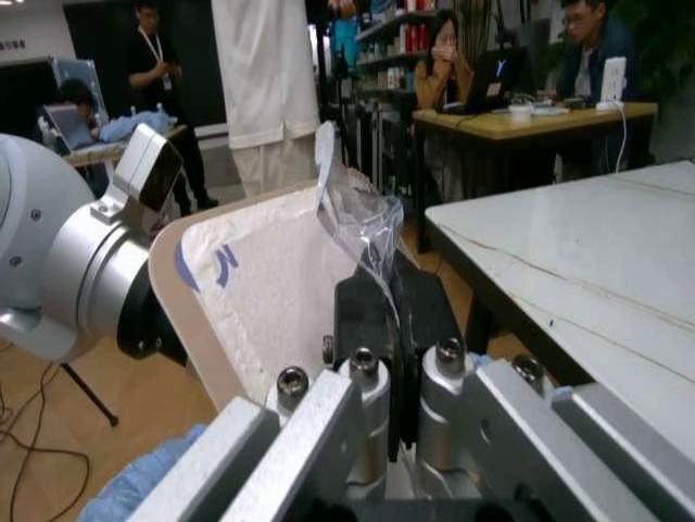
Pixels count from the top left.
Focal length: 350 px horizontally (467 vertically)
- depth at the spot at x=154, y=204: 273 mm
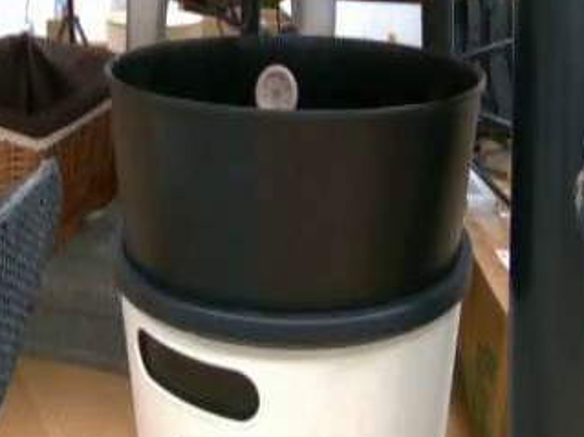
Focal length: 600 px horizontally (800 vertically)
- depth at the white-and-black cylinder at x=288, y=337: 280 mm
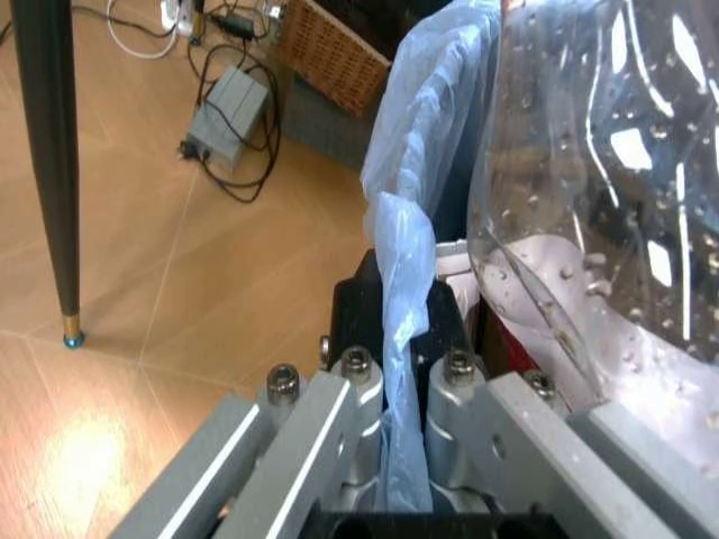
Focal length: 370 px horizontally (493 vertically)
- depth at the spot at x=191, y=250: 897 mm
